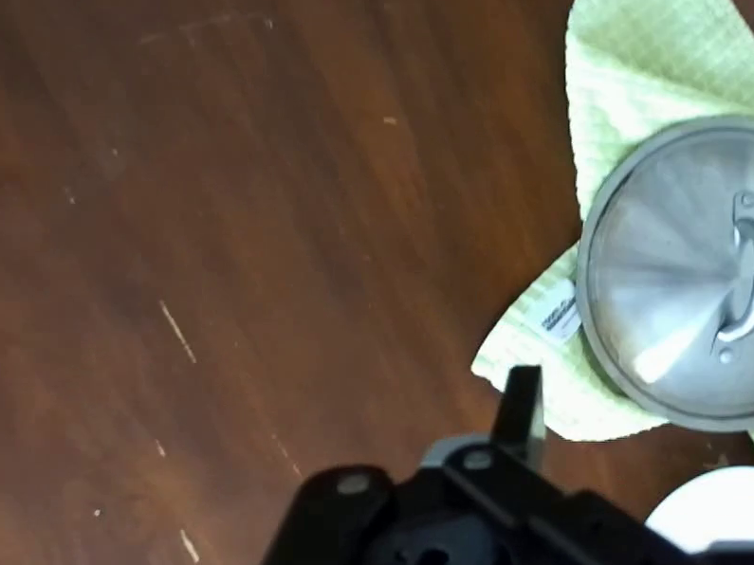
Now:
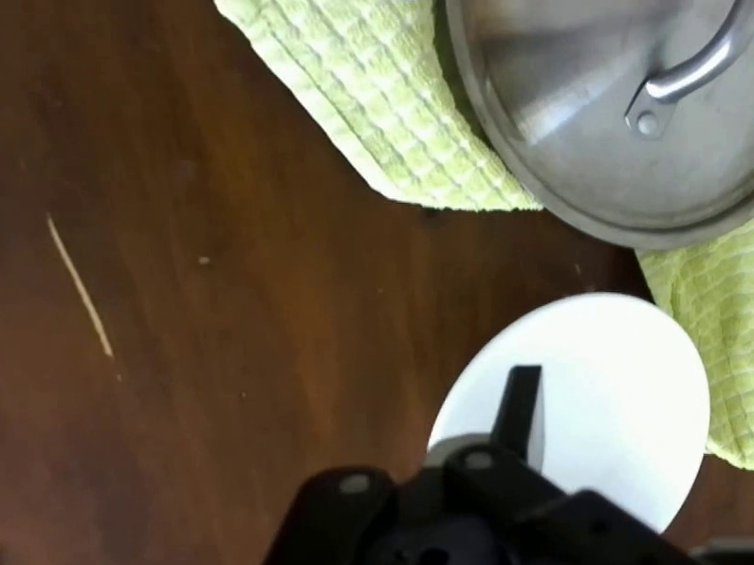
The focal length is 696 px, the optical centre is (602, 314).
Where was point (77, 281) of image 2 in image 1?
hidden
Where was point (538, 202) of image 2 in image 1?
[665, 419]
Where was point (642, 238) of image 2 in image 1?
[748, 421]
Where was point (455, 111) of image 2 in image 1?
[602, 387]
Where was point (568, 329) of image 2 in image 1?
[704, 495]
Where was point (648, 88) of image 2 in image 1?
[719, 336]
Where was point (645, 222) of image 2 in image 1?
[747, 409]
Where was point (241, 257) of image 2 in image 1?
hidden
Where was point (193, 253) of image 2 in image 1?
hidden
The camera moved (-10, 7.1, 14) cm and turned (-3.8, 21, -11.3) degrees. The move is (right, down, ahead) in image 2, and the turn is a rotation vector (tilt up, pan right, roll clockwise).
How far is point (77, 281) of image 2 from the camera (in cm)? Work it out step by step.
Match in image 1: hidden, so can't triangulate
Depth by eye ≈ 20.9 cm
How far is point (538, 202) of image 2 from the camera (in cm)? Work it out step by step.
Match in image 1: (665, 419)
Lens distortion: small
Corrected for the turn = (665, 419) rotated by (3.8, -21, 11.3) degrees = (388, 360)
Parallax in y = 360 - 202 = 158 px
Pixels from centre = 360 - 314 = 46 px
Depth = (focal length · move down - pixels from centre · move ahead) / parallax = (696 · 7.1 - 46 · 14) / 158 = (4941.6 - 644) / 158 = 4297.6 / 158 = 27.2 cm
